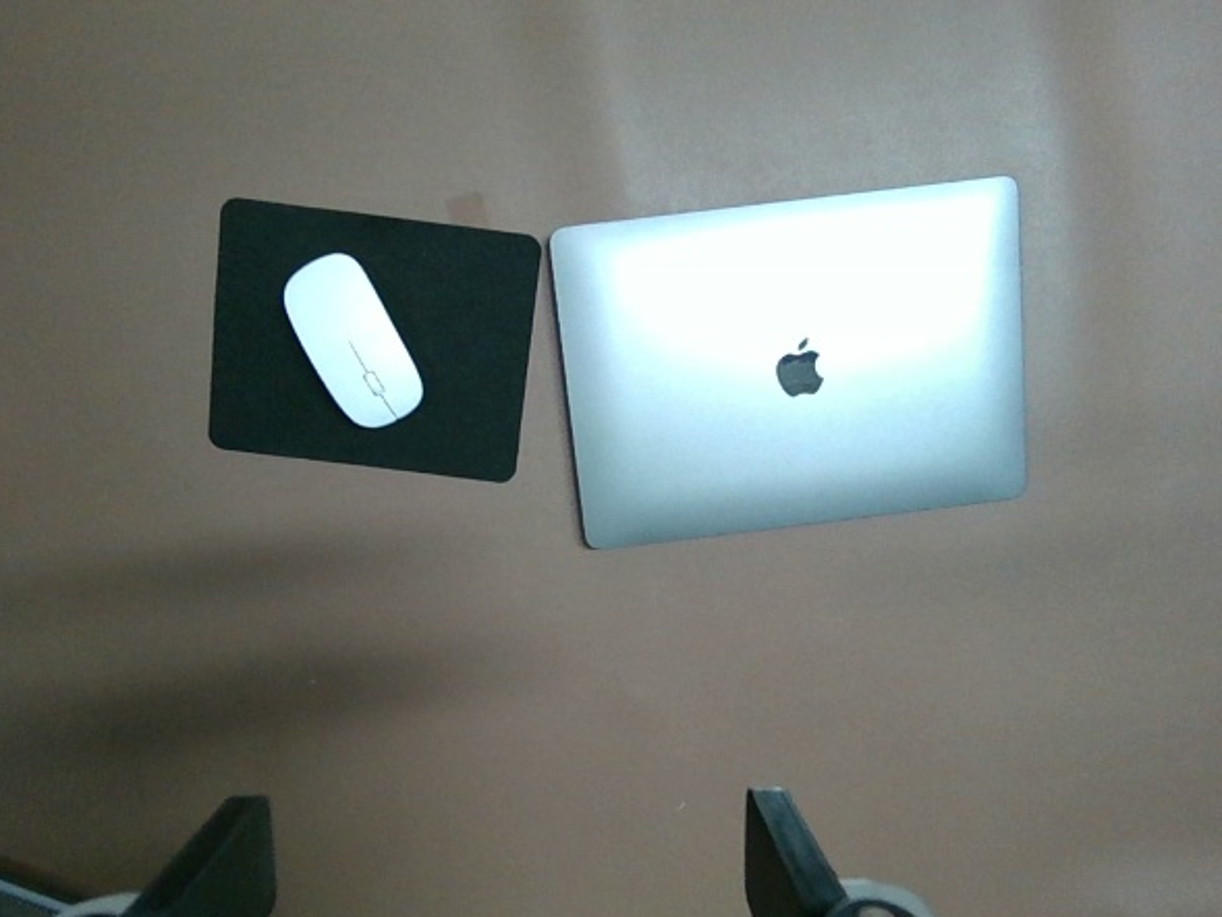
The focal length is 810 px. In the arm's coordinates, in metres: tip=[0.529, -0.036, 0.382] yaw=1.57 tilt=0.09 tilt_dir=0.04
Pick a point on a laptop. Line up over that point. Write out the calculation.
Laptop: pixel (799, 362)
Where the gripper would land: (547, 497)
Gap right in the picture ≈ 0.168 m
Gap up in the picture ≈ 0.087 m
Picture right, in the arm's axes = (cos(yaw), sin(yaw)) = (cos(1.57), sin(1.57)) = (0.001, 1.000)
Picture up, in the arm's axes = (-sin(yaw), cos(yaw)) = (-1.000, 0.001)
Move = gap right × picture right + gap up × picture up = 0.168 × (0.001, 1.000) + 0.087 × (-1.000, 0.001) = (-0.087, 0.168) m
New position = tip + move = (0.529, -0.036) + (-0.087, 0.168) = (0.442, 0.132) m
Length of the move = √((-0.087)² + 0.168²) = 0.189 m
Lined up before moving (within 0.02 m)? 0.189 ≥ 0.02, so no
